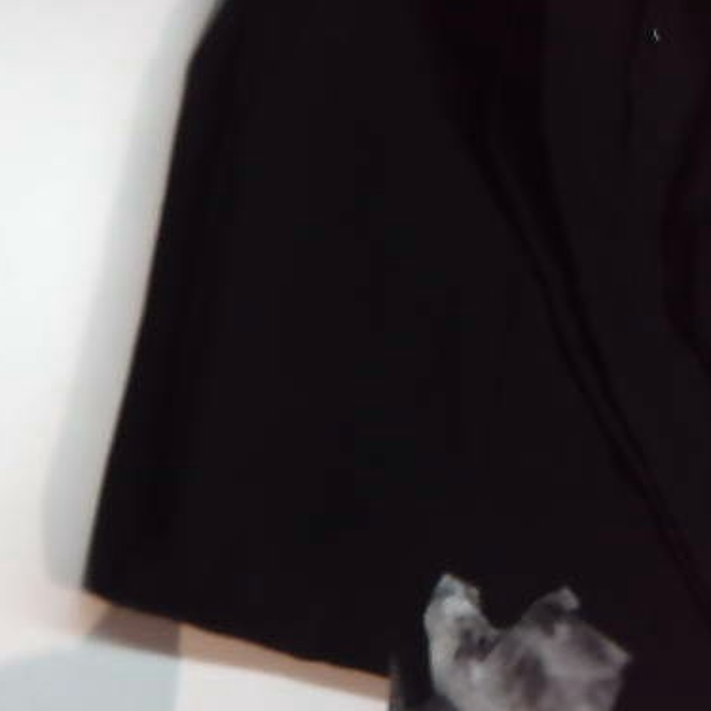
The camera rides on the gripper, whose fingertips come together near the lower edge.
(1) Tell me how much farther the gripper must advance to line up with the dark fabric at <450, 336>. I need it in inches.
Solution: About 5.5 inches.
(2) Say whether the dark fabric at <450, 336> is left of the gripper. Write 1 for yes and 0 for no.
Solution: 0
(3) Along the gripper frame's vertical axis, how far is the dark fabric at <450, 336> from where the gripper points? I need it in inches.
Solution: Down by 1.3 inches.
